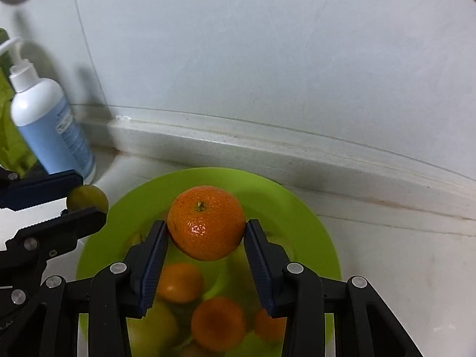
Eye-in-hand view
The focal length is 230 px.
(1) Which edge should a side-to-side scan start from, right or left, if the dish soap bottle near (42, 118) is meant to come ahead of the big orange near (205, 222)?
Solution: left
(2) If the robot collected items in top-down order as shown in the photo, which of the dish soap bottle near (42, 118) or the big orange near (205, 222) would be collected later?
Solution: the big orange
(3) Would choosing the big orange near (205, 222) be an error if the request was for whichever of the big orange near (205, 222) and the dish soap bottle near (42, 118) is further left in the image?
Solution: yes
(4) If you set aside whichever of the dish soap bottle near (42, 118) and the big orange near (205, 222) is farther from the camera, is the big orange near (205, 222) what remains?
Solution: yes
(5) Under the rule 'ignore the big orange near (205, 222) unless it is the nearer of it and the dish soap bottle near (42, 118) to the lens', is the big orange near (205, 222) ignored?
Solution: no
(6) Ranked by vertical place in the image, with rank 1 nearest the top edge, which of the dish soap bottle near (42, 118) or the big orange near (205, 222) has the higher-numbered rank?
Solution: the big orange
